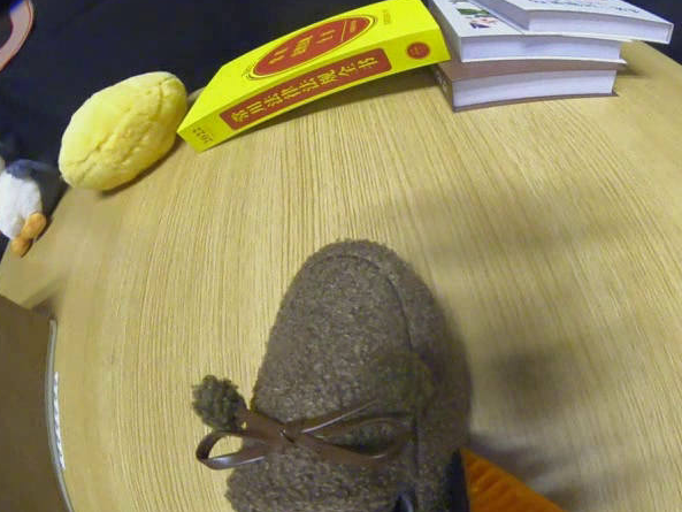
[INFO] distance camera to the fuzzy brown shoe at <353, 358> (meters): 0.117
[INFO] camera range to point <525, 184> (meters): 0.218
[INFO] measured depth of point <257, 168> (meters): 0.315
[INFO] camera range to point <194, 382> (meters): 0.215
[INFO] point <658, 127> distance from viewpoint (meters): 0.216
[INFO] point-to-point distance point <419, 443>–the fuzzy brown shoe at <353, 358> (meters): 0.037
